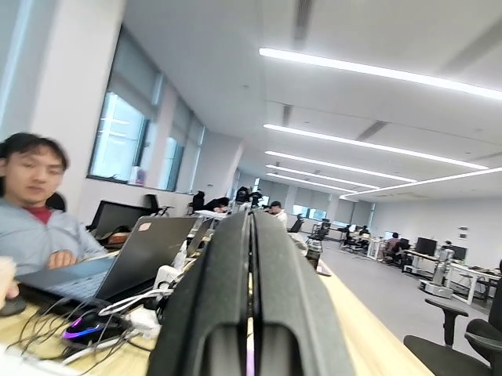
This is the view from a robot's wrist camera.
Teleop here, how wide is the computer mouse at <86, 330> so I can set the jaws? I need it in centimeters. No need to be exact.
Answer:
6
